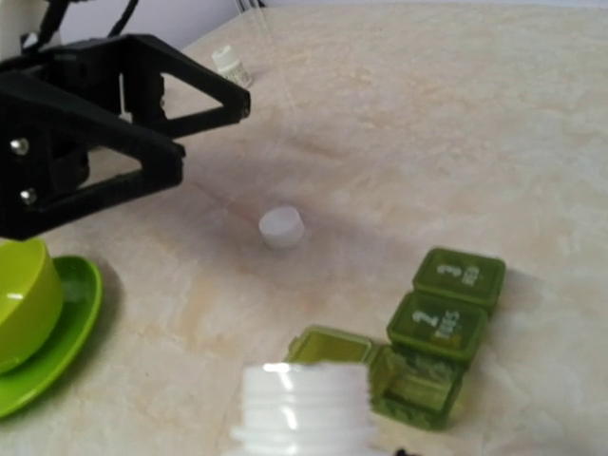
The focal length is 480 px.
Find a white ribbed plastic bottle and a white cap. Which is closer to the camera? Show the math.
White ribbed plastic bottle: at (302, 410), depth ≈ 8.0 cm
White cap: at (281, 225), depth ≈ 31.6 cm
Compare the depths: 8.0 < 31.6
Closer: white ribbed plastic bottle
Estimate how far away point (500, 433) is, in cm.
18.4
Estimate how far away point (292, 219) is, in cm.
31.7
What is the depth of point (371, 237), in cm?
29.9
